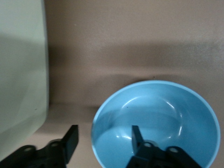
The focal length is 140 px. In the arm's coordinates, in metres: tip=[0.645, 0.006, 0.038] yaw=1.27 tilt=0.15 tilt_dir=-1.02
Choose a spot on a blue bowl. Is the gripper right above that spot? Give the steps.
Blue bowl: at (153, 122)
Spot straight below the gripper: (105, 131)
Error right in the image ≈ 0.065 m
Error up in the image ≈ 0.004 m
Image right, in the arm's axes = (cos(yaw), sin(yaw)) = (cos(1.27), sin(1.27)) = (0.296, 0.955)
Image up, in the arm's axes = (-sin(yaw), cos(yaw)) = (-0.955, 0.296)
Move = error right × image right + error up × image up = 0.065 × (0.296, 0.955) + 0.004 × (-0.955, 0.296) = (0.015, 0.063) m
Target = tip + move = (0.645, 0.006) + (0.015, 0.063) = (0.660, 0.069) m
Distance to move = √(0.015² + 0.063²) = 0.065 m
Lined up (within 0.02 m)? 0.065 ≥ 0.02, so no
